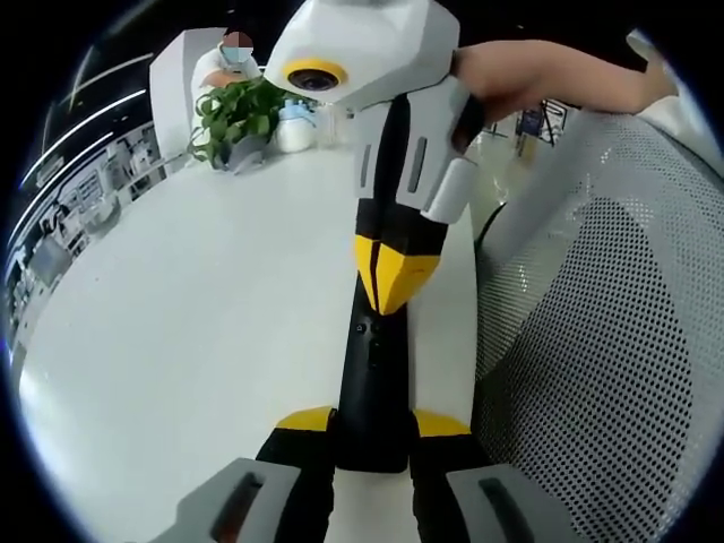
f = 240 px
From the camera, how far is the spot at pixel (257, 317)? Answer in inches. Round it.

Roughly 7 inches from the viewpoint.

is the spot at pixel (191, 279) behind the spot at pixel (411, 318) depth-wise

yes

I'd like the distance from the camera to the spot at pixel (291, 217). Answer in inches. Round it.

The spot at pixel (291, 217) sits about 11 inches away.

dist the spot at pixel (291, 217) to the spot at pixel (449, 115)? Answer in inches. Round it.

Close to 10 inches.

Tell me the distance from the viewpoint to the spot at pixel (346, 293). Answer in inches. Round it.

7 inches or so.

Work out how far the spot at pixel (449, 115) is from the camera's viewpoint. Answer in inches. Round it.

It's roughly 3 inches from the lens.

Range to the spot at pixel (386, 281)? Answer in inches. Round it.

Estimated at 5 inches.

